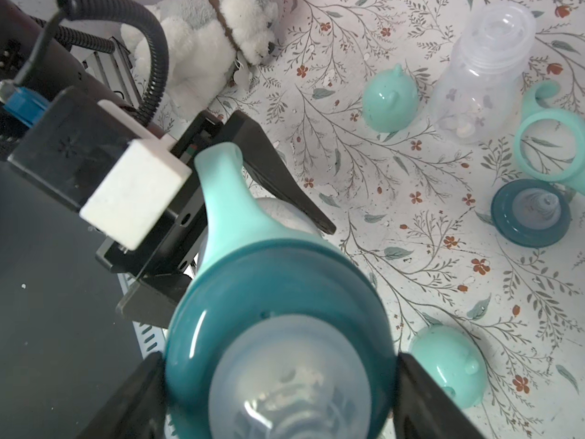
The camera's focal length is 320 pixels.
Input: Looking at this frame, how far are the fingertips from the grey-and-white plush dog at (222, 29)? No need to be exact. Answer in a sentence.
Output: The separation between the fingertips and the grey-and-white plush dog at (222, 29) measures 17 in.
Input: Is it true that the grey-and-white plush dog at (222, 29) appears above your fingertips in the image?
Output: Yes.
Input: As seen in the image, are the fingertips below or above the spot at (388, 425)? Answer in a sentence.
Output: In the image, the fingertips are above the spot at (388, 425).
